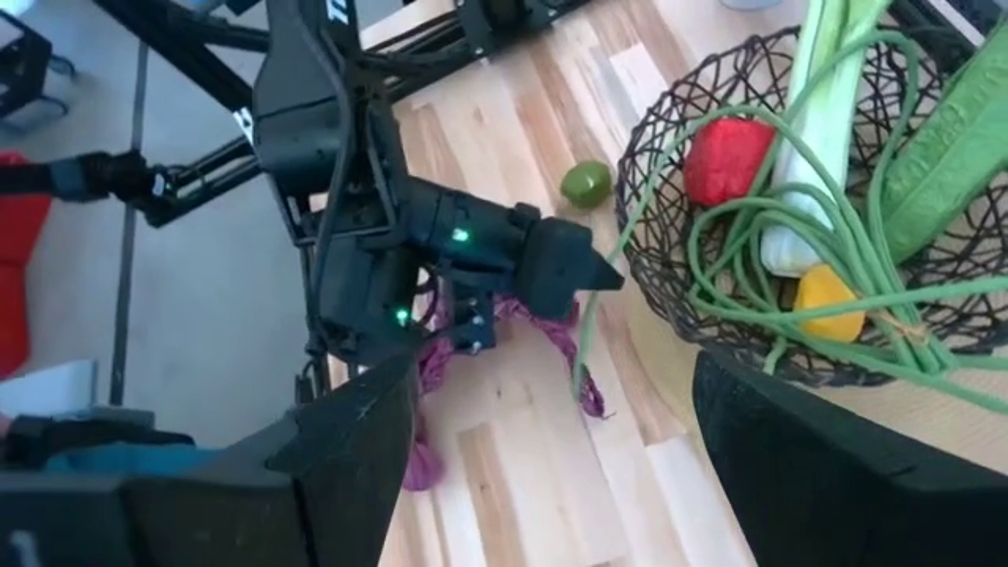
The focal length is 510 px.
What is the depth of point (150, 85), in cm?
306.7
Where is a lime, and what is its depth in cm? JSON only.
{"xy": [586, 183], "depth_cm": 54.7}
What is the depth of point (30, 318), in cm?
255.7
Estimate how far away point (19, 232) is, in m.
2.730
